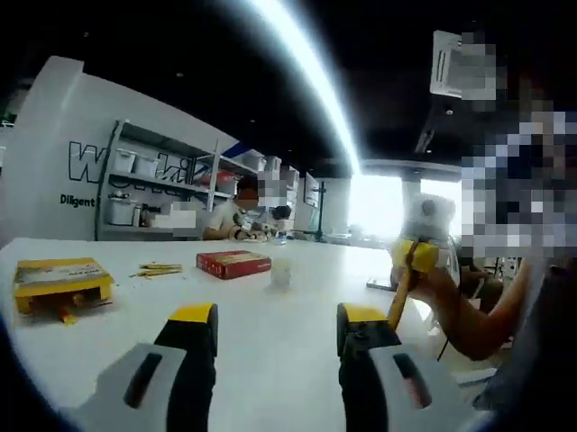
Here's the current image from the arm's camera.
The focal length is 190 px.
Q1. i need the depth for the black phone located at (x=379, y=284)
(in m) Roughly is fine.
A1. 0.6

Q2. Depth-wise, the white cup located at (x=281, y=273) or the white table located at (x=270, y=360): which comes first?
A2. white table

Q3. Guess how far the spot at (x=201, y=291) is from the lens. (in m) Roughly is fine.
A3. 0.4

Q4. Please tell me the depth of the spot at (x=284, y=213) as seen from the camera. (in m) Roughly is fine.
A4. 2.9

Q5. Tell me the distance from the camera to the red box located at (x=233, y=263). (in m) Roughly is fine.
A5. 0.6

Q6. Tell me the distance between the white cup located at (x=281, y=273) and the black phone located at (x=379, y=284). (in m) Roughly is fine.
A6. 0.3

